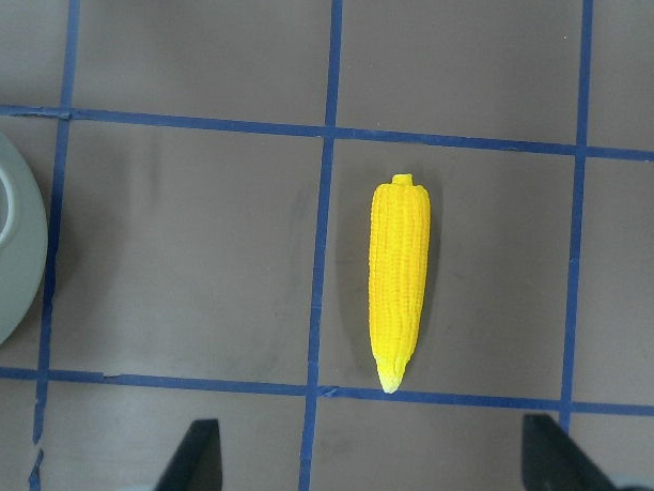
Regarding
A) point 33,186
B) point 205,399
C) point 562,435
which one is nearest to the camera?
point 562,435

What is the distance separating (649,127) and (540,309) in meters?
0.20

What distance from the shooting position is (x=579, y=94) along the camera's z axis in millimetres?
464

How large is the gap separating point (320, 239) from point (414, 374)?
0.15 m

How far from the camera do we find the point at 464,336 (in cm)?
46.1

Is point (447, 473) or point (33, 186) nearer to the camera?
point (33, 186)

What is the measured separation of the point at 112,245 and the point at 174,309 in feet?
0.27

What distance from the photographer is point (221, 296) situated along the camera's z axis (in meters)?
0.46

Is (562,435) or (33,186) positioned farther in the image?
(33,186)

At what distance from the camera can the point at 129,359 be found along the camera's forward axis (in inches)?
17.94

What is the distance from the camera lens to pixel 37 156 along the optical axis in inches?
17.91

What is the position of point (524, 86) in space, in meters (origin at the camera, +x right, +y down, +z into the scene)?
(0.184, -0.149, 0.463)

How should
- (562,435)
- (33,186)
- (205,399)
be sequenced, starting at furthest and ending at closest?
1. (205,399)
2. (33,186)
3. (562,435)

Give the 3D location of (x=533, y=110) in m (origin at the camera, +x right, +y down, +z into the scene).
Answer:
(0.193, -0.126, 0.463)

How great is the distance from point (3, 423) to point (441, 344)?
0.41 metres

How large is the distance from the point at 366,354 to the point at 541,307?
170 mm

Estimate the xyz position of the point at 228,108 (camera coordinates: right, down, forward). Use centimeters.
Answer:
(-9.1, -12.6, 45.8)

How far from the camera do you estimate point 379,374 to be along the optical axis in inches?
17.09

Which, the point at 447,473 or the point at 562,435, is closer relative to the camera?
the point at 562,435

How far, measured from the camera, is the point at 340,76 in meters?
0.46

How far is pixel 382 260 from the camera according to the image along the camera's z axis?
420 millimetres

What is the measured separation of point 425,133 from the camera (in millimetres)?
461

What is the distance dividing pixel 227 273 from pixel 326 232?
0.10 metres
